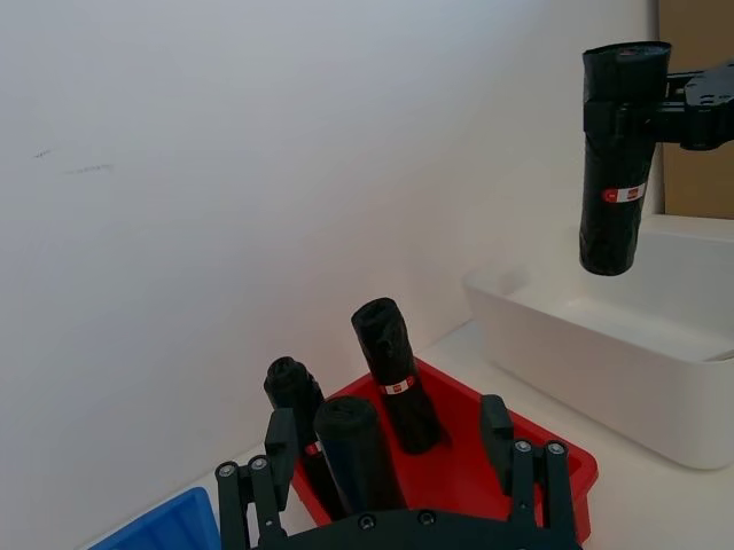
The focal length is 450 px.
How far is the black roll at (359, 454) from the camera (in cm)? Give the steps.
True size ~ 3.8 cm
Opposite edges: (328, 464), (386, 447)
Apparent size = sqrt((386 - 328)**2 + (464 - 447)**2) = 60 px
Depth = focal length * true size / apparent size = 450 * 3.8 / 60 = 28.5 cm
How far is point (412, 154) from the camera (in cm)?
57.2
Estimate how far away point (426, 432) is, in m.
0.44
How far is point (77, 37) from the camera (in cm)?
39.1
